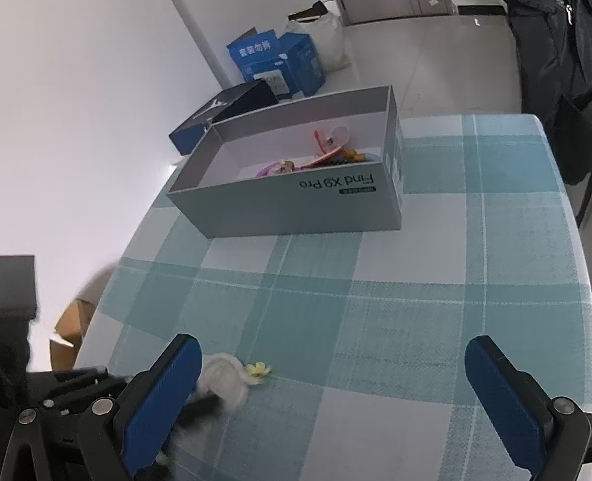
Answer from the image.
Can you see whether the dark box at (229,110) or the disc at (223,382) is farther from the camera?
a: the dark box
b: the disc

a

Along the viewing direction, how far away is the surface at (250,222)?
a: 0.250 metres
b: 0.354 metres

a

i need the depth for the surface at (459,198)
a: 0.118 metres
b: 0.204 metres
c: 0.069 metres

b

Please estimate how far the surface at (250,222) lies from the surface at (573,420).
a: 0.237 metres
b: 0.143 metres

a

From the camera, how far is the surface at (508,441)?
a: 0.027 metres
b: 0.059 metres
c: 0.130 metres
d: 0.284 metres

b

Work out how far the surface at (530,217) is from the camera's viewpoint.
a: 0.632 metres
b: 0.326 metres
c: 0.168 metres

c

